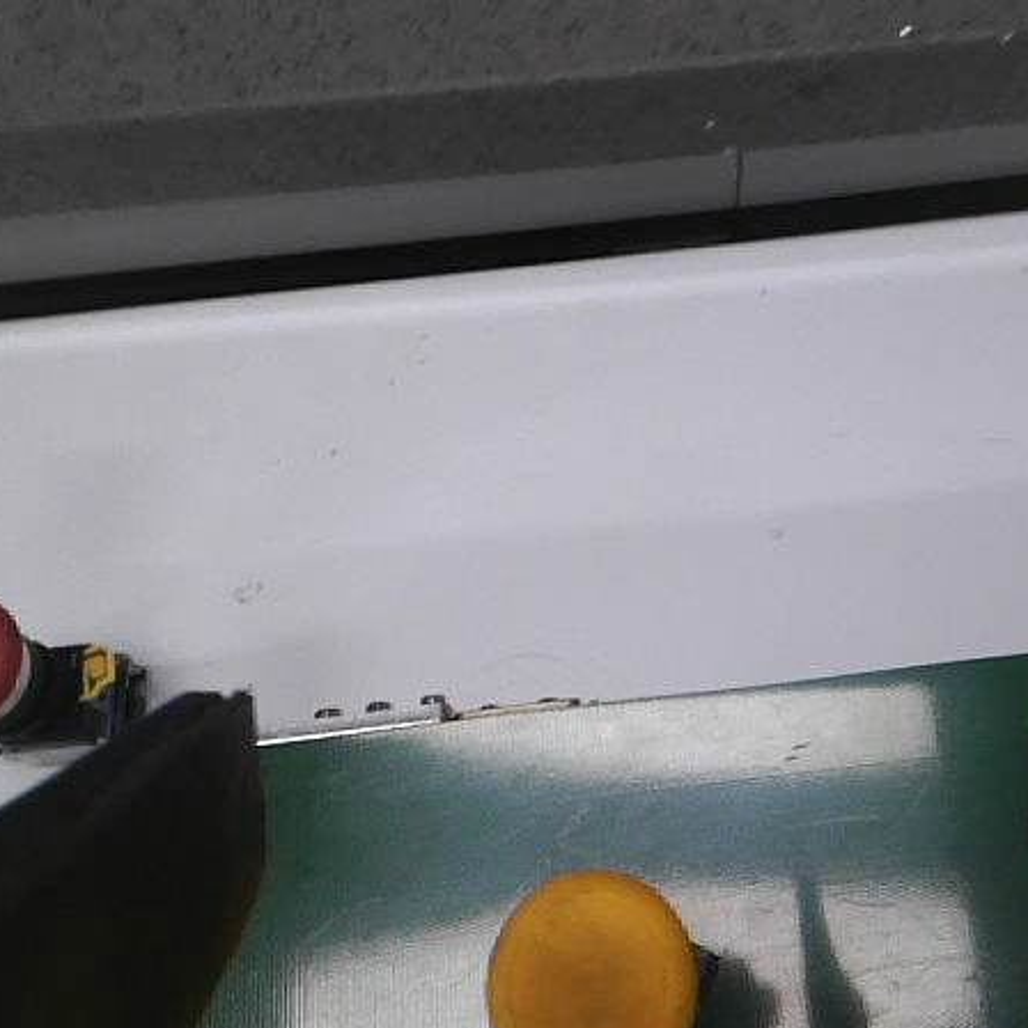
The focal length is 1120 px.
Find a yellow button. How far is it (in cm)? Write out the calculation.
Location: (590, 976)
Edges: (487, 985), (696, 985)
Apparent size = 696 - 487 = 209 px
Real size ≈ 3.2 cm
Depth = focal length * real size / apparent size = 1120 * 3.2 / 209 = 17.1 cm
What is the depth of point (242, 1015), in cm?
26.7
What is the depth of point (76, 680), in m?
0.328
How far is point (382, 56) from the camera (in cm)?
33.8
